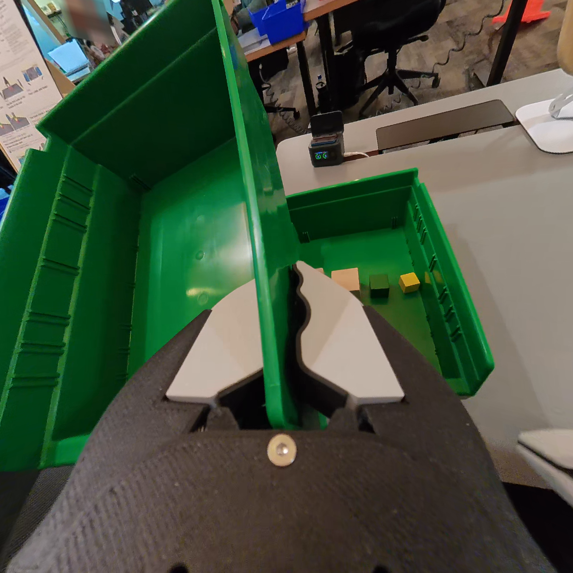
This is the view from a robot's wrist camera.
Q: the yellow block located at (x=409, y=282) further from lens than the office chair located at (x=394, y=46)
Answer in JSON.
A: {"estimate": false}
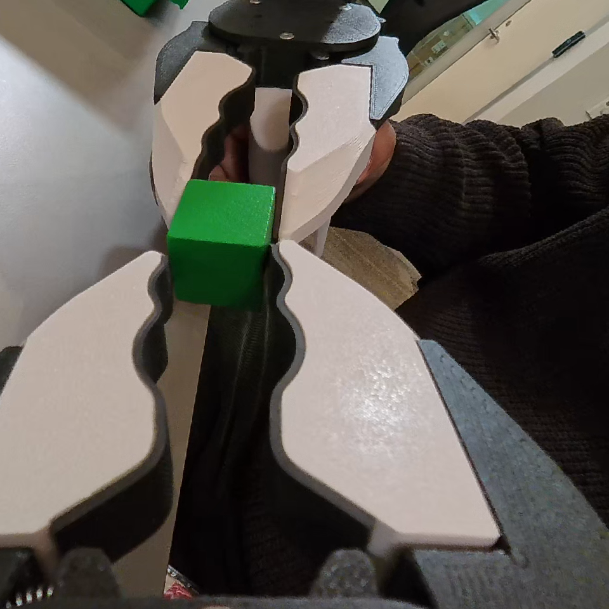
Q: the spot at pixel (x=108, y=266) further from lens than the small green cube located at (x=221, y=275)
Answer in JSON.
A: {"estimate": true}
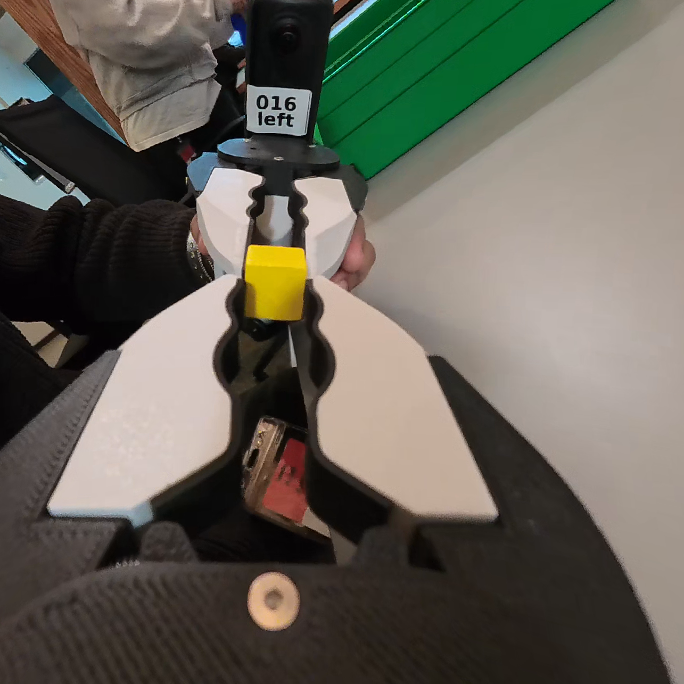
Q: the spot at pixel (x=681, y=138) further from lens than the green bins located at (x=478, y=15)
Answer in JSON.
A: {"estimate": false}
